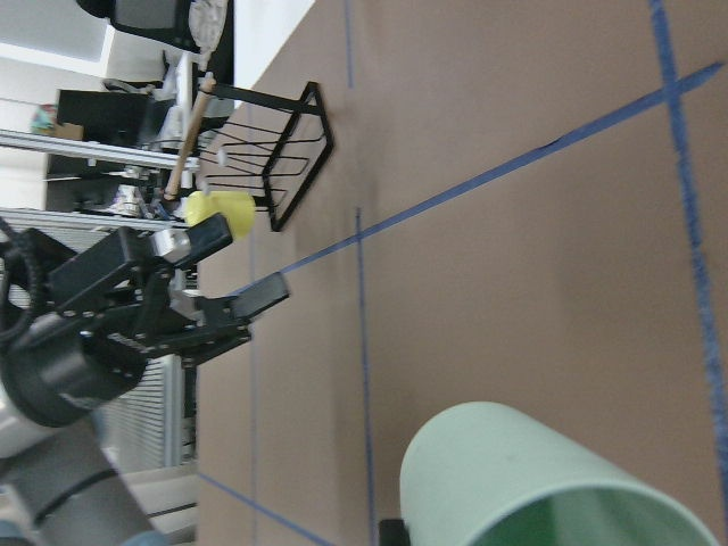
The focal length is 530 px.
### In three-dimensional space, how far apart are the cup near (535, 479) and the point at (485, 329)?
The distance is about 344 mm.

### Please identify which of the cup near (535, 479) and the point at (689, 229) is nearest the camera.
The cup near (535, 479) is closest.

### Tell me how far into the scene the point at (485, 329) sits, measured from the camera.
The depth is 484 mm.

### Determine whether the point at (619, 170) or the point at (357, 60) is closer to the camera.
The point at (619, 170) is the nearer one.

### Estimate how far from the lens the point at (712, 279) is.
The point at (712, 279) sits about 320 mm away.

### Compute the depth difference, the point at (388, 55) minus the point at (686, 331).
306 mm farther.

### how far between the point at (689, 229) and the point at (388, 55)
It's about 425 mm.

